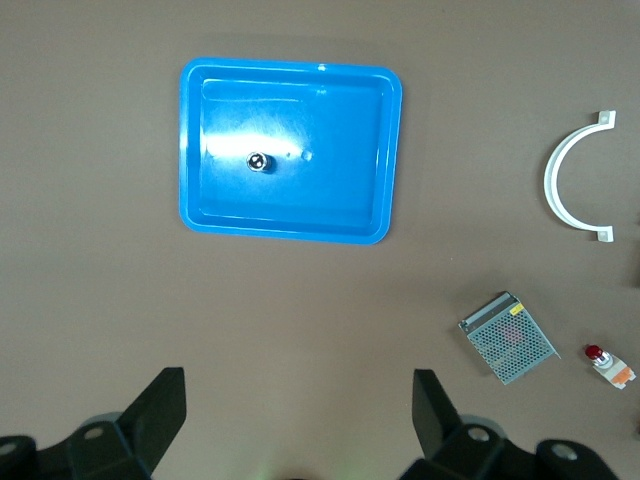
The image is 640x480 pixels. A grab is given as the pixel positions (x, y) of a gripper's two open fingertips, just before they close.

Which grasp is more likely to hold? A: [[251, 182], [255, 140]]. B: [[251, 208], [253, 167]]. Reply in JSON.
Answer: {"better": "A", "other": "finger_hits_object"}

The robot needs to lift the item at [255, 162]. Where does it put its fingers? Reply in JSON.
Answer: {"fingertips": [[258, 177], [262, 146]]}

